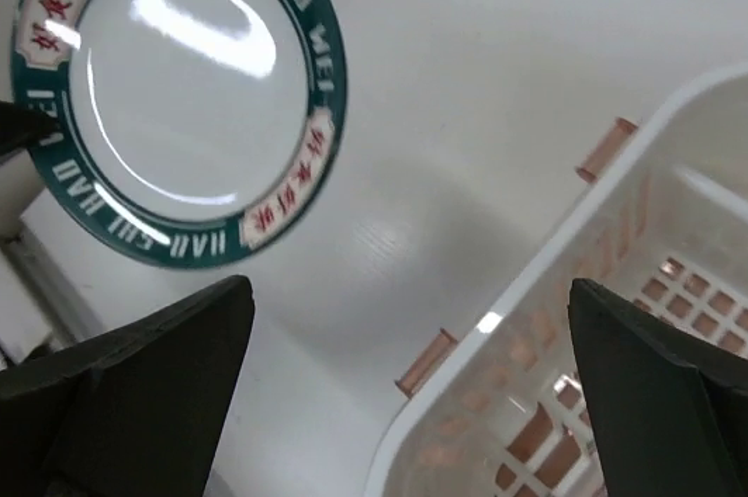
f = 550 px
Query: To move the plate at 179,40 closer to the middle of the picture, which way would it have to go, right or left?
Result: right
Query: Which direction, left or right, would you tug the plate at 179,40 to get it nearer the middle of the image?
Result: right
